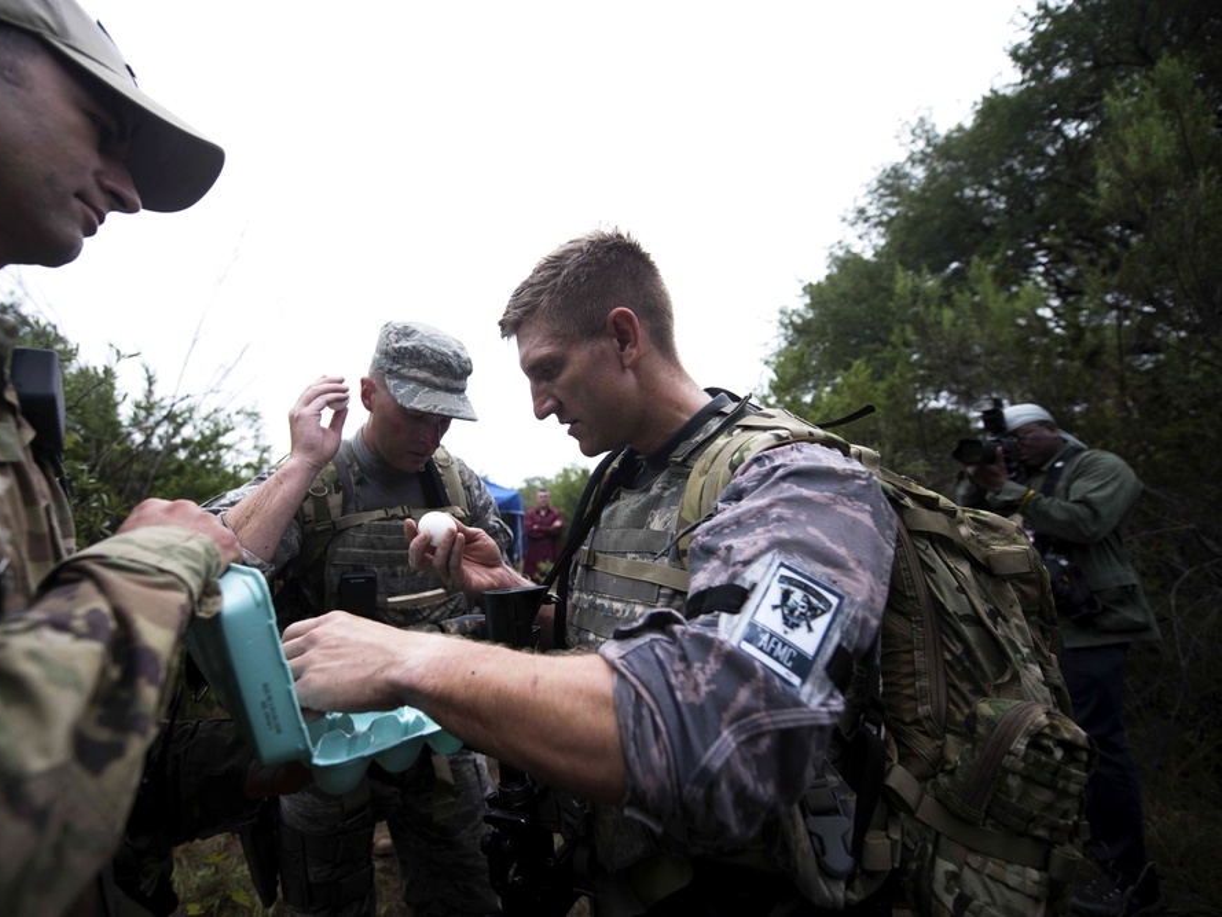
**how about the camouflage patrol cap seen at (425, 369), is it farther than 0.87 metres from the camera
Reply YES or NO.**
YES

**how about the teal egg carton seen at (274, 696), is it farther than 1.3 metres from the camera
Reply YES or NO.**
NO

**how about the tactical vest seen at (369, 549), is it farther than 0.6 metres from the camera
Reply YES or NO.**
YES

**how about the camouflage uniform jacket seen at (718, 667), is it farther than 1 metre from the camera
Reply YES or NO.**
NO

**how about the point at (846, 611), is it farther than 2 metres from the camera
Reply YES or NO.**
NO

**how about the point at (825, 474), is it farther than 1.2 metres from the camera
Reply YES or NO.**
NO

